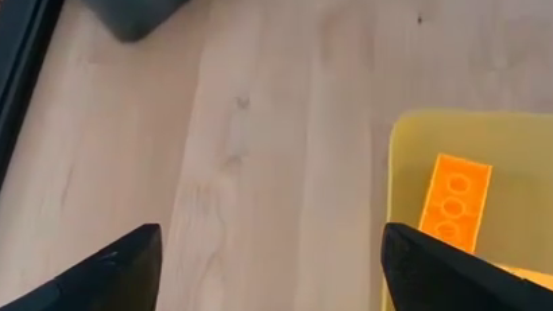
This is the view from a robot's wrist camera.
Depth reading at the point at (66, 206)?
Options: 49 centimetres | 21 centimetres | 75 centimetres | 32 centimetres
32 centimetres
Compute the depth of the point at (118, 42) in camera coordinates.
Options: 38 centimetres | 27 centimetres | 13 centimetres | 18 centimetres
38 centimetres
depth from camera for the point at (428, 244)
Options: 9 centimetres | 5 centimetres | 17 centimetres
9 centimetres
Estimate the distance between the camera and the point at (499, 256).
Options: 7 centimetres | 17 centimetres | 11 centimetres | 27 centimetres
27 centimetres
